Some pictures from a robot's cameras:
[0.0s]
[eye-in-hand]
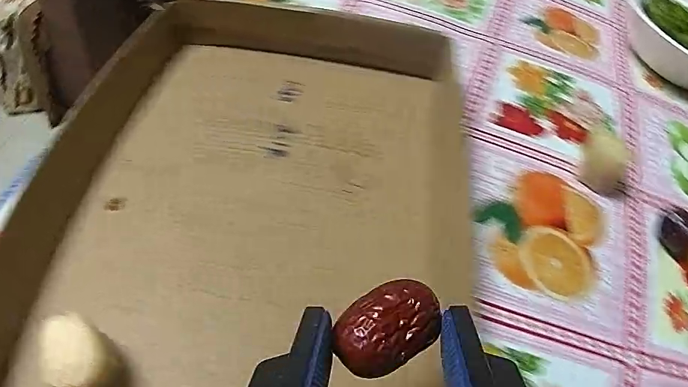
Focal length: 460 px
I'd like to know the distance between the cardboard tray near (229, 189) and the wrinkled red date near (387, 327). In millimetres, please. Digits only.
147
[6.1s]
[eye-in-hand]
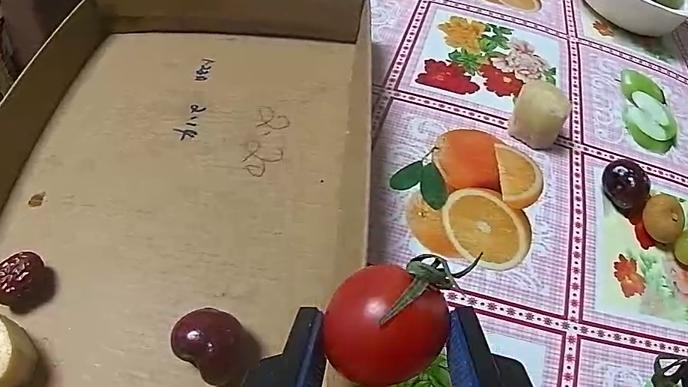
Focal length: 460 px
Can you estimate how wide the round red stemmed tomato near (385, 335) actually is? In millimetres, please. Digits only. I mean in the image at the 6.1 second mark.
30
